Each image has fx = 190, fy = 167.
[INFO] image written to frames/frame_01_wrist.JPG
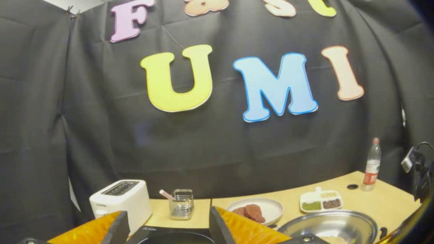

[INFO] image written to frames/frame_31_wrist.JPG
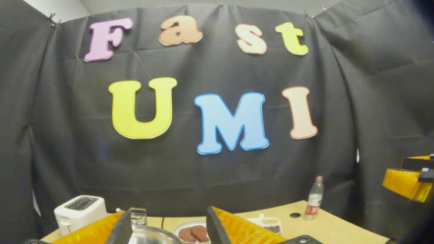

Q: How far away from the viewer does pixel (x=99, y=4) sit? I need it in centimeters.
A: ~170.1 cm.
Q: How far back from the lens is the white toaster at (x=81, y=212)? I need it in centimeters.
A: ~45.0 cm.
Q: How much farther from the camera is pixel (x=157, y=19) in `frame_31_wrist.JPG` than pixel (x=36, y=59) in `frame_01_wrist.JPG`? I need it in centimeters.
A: 35.4 cm.
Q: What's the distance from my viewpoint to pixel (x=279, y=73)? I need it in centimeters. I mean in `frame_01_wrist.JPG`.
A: ~85.7 cm.
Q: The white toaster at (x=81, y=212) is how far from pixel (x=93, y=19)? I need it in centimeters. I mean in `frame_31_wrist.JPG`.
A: ~133.9 cm.
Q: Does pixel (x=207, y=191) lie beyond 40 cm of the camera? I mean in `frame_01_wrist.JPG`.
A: Yes.
